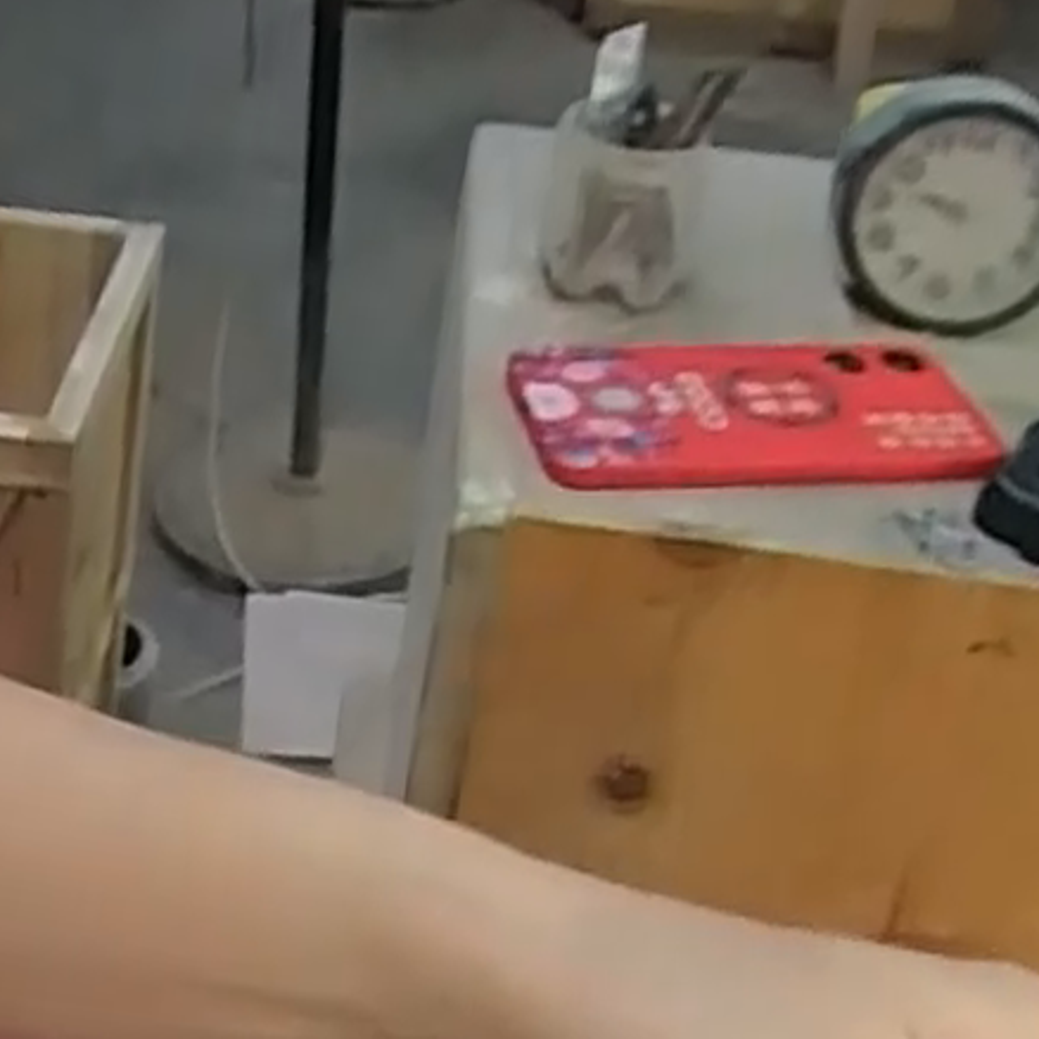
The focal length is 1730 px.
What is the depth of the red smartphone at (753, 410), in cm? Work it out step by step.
Edges: (520, 423), (983, 413)
Actual span across the view ≈ 16.2 cm
Span in pixels = √((983 - 520)² + (423 - 413)²) = 463 px
Depth = focal length × actual span / span in pixels = 1730 × 16.2 / 463 = 60.5 cm
